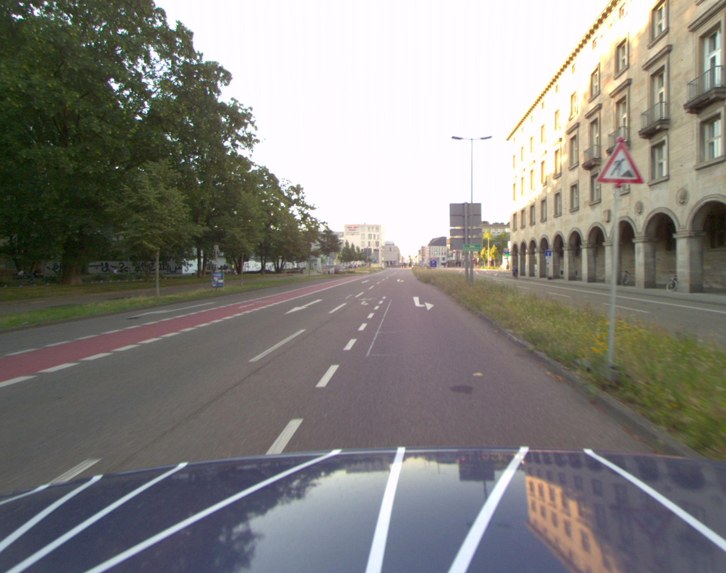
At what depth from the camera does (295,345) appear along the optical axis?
813 cm

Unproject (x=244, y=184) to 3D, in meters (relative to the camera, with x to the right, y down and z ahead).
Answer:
(-10.87, -9.73, 35.24)

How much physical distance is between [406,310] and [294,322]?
3.92m

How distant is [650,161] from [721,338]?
688 inches

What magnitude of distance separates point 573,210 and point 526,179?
48.2 ft

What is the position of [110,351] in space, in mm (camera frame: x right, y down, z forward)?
(-5296, 1340, 8513)

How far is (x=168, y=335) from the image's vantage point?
1007 cm

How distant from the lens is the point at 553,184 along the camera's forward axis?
34.6 m

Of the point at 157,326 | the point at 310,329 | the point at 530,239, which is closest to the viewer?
the point at 310,329

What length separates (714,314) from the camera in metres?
11.7

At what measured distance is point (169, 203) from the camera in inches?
746

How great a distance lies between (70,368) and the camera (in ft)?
23.5

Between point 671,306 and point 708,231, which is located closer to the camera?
point 671,306

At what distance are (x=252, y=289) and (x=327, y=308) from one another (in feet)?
43.8

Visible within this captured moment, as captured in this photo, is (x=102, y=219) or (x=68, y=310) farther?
(x=102, y=219)

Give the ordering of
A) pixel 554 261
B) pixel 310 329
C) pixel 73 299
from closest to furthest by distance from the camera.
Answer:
pixel 310 329 < pixel 73 299 < pixel 554 261

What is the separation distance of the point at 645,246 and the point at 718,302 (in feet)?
24.9

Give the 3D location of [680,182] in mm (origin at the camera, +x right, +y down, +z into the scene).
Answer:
(17188, -5577, 17533)

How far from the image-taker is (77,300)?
19.6m

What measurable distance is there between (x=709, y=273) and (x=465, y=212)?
15264mm

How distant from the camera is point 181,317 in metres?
13.8

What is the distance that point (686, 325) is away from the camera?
30.7 ft

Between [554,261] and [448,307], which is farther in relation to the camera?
[554,261]
